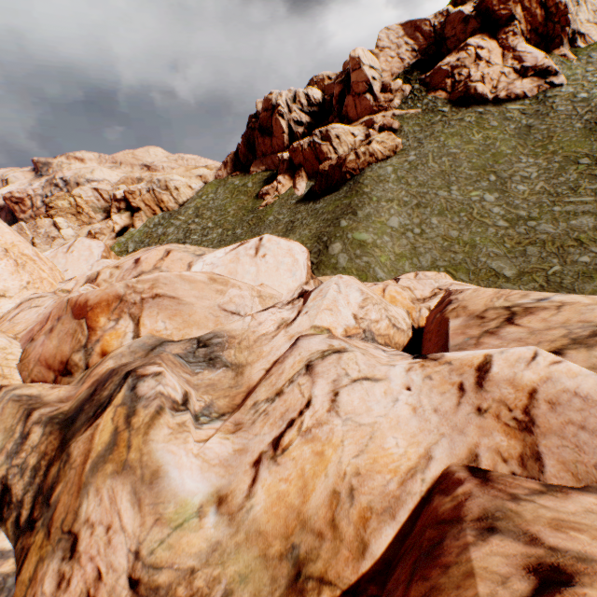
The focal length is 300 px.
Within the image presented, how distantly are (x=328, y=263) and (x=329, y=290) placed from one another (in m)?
15.9

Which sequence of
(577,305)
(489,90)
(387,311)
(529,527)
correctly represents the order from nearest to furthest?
(529,527) < (577,305) < (387,311) < (489,90)

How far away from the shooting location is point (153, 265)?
45.0ft

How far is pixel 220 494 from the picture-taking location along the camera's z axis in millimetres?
5512

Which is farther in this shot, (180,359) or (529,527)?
(180,359)

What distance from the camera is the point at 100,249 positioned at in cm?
2061

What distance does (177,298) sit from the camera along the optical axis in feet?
32.3

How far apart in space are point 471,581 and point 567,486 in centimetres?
224

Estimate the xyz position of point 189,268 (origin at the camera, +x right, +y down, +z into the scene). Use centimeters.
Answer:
(-492, -137, 1352)

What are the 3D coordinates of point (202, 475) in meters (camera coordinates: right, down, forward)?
(-1.83, 3.38, 5.70)

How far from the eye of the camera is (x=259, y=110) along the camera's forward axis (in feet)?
179

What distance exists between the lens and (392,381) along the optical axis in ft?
20.6

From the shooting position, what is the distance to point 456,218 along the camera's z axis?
88.8 ft

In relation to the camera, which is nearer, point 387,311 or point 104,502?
point 104,502

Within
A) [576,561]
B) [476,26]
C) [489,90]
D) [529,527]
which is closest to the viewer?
[576,561]

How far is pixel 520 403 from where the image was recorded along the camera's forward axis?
495 cm

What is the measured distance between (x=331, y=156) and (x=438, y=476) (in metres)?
43.6

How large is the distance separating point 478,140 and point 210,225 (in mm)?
36386

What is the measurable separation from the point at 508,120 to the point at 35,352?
4693cm

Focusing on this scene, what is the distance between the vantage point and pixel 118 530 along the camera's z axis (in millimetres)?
5055

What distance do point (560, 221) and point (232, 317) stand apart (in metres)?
26.9

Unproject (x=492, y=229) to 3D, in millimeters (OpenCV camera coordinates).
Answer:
(16322, -5860, 25172)

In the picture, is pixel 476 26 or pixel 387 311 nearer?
pixel 387 311
